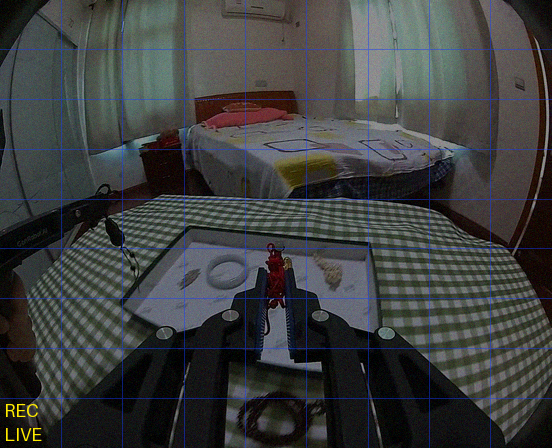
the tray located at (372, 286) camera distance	10 inches.
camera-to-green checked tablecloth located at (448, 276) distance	11 inches.
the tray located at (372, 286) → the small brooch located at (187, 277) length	11 inches.
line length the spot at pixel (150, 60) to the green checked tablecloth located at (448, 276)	113 inches.
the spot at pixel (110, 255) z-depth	15 inches.
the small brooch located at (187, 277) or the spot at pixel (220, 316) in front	The spot at pixel (220, 316).
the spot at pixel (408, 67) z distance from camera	42 inches.
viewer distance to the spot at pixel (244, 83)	90 inches.
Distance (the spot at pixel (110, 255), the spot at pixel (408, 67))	80 inches.
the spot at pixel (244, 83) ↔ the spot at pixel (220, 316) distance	113 inches.
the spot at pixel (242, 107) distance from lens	81 inches.
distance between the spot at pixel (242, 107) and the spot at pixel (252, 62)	33 inches.
